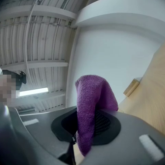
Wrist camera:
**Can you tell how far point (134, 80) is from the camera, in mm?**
about 429 mm

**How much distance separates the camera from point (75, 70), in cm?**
about 162.1 cm

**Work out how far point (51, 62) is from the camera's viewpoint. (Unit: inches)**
about 56.3 in

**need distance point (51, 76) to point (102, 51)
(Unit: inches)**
about 79.4 in

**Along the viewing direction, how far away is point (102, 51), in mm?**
about 791 mm

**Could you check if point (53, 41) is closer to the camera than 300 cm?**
yes

